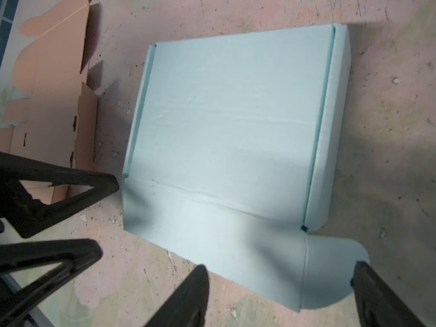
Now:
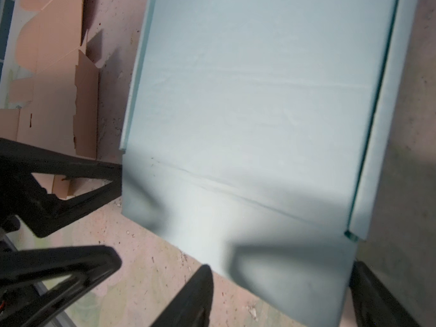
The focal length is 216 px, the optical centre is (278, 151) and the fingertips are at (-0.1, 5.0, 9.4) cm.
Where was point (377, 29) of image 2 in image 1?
[316, 84]
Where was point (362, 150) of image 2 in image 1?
[311, 167]
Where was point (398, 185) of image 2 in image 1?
[345, 205]
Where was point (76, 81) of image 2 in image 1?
[78, 110]
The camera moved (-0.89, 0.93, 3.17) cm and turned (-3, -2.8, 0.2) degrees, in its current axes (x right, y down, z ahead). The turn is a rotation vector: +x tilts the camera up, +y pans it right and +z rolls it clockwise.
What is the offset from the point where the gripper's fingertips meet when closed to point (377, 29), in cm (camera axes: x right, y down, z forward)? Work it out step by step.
Same point in image 1: (316, 84)
Lens distortion: small
Without the rotation = (316, 84) rotated by (3, 2.8, -0.2) degrees = (328, 70)
Disparity in x = 328 - 377 = -49 px
Pixels from centre = 328 - 278 = 50 px
Depth = (focal length * move right - pixels from centre * move ahead) / disparity = (216 * (-0.89) - 50 * 3.17) / (-49) = (-192.24 - 158.5) / (-49) = -350.74 / (-49) = 7.2 cm
Right of the camera ≈ 3.3 cm
Down from the camera ≈ -3.8 cm
Offset = (right, down, depth) - fingertips = (3.3, -3.8, 7.2) - (-0.1, 5.0, 9.4) = (3.4, -8.8, -2.2) cm
Between the fingers? no
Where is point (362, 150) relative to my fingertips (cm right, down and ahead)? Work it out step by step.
Same point in image 1: (311, 167)
Lens distortion: small
Without the rotation = (311, 167) rotated by (3, 2.8, -0.2) degrees = (322, 156)
Disparity in x = 322 - 362 = -40 px
Pixels from centre = 322 - 278 = 44 px
Depth = (focal length * move right - pixels from centre * move ahead) / disparity = (216 * (-0.89) - 44 * 3.17) / (-40) = (-192.24 - 139.48) / (-40) = -331.72 / (-40) = 8.3 cm
Right of the camera = (x - centre x) * depth / focal length = (362 - 278) * 8.3 / 216 = 3.2 cm
Down from the camera = (y - centre y) * depth / focal length = (150 - 151) * 8.3 / 216 = 0.0 cm
Offset = (right, down, depth) - fingertips = (3.2, 0.0, 8.3) - (-0.1, 5.0, 9.4) = (3.3, -5.0, -1.1) cm
Between the fingers? no
